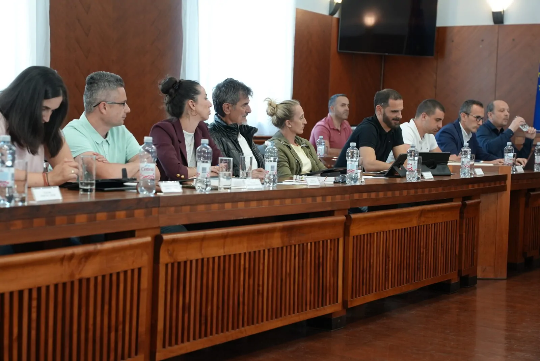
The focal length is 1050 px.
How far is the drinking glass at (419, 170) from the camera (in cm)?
632.0
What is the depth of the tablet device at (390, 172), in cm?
668.9
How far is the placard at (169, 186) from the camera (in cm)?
427.0
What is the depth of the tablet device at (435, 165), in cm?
700.0
